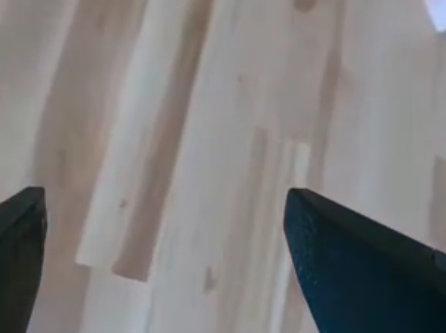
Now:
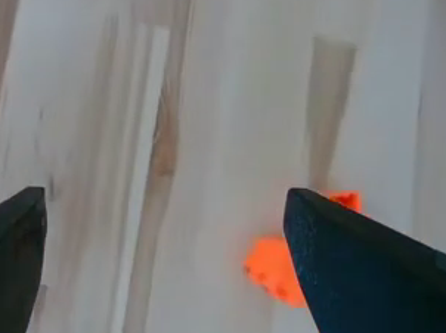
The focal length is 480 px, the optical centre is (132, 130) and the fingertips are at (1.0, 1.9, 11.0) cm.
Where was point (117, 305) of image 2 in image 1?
out of view
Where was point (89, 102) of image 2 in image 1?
[242, 204]
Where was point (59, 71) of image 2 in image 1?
[218, 174]
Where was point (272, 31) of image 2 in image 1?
[399, 150]
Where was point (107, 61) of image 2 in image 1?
[258, 168]
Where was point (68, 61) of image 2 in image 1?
[226, 166]
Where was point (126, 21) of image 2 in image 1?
[274, 135]
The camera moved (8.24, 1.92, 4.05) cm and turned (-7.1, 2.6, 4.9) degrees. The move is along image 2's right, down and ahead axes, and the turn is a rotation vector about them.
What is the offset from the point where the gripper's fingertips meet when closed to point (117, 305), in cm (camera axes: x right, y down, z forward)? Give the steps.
Match in image 1: out of view, so can't triangulate
Depth ~ 26.2 cm
Right of the camera = (x - centre x) * depth / focal length = (117 - 132) * 26.2 / 480 = -0.8 cm
Down from the camera = (y - centre y) * depth / focal length = (305 - 130) * 26.2 / 480 = 9.6 cm
From the fingertips = (right, down, depth) - fingertips = (-0.8, 9.6, 26.2) - (1.0, 1.9, 11.0) = (-1.8, 7.7, 15.2) cm
If I closed now, would that point be between the fingertips? no
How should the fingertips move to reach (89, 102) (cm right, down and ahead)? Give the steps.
Match in image 1: (242, 204)
Lens distortion: small
With the camera's turn undone = (242, 204) rotated by (7.1, -2.6, -4.9) degrees = (222, 135)
Shift in x = 222 - 89 = 133 px
Pixels from centre = 222 - 132 = 90 px
Depth = (focal length * move right - pixels from centre * move ahead) / shift = (480 * 8.24 - 90 * 4.05) / 133 = (3955.2 - 364.5) / 133 = 3590.7 / 133 = 27.0 cm
Right of the camera = (x - centre x) * depth / focal length = (89 - 132) * 27.0 / 480 = -2.4 cm
Down from the camera = (y - centre y) * depth / focal length = (102 - 130) * 27.0 / 480 = -1.6 cm
From the fingertips = (right, down, depth) - fingertips = (-2.4, -1.6, 27.0) - (1.0, 1.9, 11.0) = (-3.4, -3.5, 16.0) cm
If I closed now, would that point be between the fingertips? no
